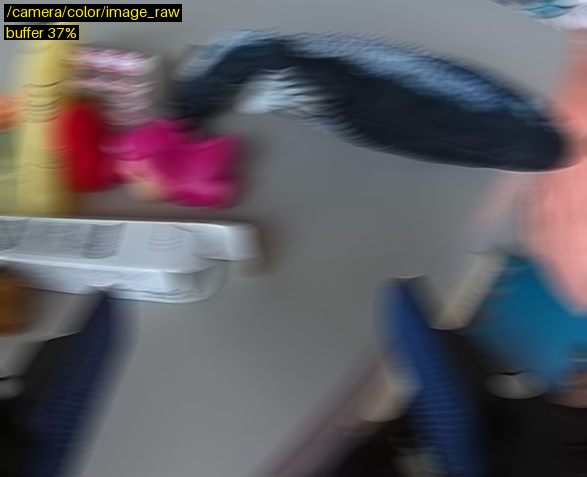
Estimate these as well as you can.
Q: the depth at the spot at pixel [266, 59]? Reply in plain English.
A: It's roughly 22.4 centimeters from the lens.
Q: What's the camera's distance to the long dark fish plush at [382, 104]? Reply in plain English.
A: Depth: 21.3 centimeters.
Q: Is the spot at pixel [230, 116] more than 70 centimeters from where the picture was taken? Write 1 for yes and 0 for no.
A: 0
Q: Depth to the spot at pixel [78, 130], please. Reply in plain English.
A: 23.6 centimeters or so.
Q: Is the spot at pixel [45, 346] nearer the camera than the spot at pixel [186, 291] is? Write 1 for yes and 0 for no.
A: 1
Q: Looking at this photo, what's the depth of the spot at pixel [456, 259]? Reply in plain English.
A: About 24.2 centimeters.
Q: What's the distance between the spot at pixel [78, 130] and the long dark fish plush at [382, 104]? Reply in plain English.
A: About 15.7 centimeters, straight-line.
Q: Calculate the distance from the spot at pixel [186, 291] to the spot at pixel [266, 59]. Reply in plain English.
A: Straight line: 11.7 centimeters.
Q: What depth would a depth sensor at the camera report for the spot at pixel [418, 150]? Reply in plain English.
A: Roughly 22.9 centimeters.
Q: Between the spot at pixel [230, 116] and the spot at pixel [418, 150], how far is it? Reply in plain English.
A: Approximately 12.1 centimeters.
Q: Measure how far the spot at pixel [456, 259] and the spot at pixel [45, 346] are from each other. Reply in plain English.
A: They're about 20.3 centimeters apart.
